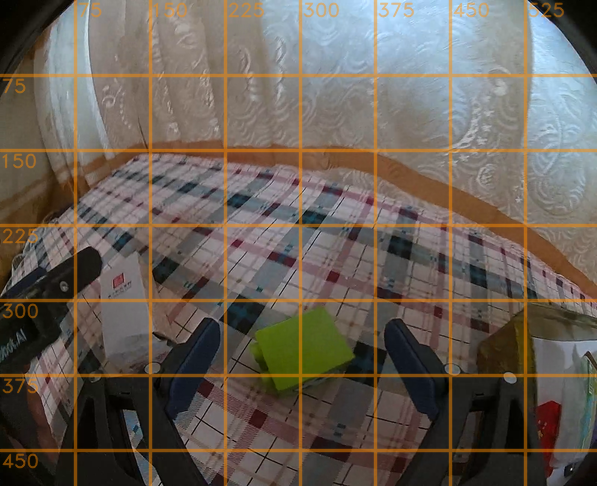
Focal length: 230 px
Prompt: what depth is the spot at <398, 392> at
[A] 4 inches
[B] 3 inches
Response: [A] 4 inches

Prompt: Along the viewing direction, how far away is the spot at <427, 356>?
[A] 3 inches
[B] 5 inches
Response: [A] 3 inches

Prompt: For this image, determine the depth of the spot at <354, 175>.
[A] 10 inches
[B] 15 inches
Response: [A] 10 inches

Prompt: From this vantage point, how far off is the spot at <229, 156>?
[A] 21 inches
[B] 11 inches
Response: [B] 11 inches

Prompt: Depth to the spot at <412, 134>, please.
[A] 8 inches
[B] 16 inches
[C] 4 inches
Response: [A] 8 inches

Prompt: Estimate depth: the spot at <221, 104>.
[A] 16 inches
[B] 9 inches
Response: [B] 9 inches

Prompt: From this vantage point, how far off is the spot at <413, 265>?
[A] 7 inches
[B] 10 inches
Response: [A] 7 inches

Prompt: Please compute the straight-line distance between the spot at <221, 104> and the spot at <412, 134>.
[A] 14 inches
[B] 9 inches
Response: [B] 9 inches

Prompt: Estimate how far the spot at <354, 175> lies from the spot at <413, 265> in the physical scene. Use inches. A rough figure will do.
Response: 5 inches

